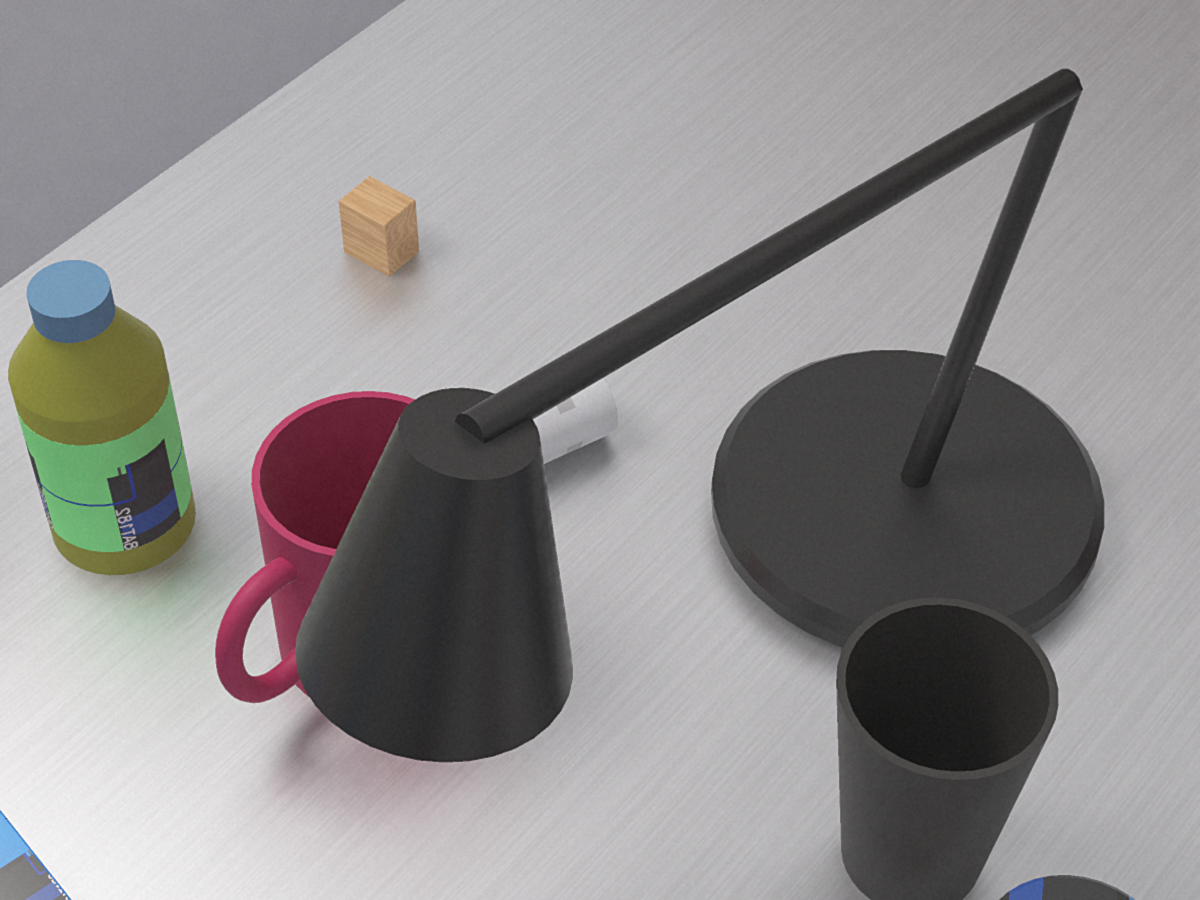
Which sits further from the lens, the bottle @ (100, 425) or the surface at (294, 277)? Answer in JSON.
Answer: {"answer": "surface at (294, 277)"}
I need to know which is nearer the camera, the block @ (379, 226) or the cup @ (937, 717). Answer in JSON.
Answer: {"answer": "cup"}
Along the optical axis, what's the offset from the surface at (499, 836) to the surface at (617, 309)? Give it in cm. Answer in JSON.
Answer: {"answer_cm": 17.9}
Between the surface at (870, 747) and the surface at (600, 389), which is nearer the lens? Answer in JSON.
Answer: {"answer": "surface at (870, 747)"}
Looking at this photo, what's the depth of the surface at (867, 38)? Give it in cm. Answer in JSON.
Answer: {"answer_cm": 111.5}
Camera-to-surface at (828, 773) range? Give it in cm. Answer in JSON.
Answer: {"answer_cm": 82.8}
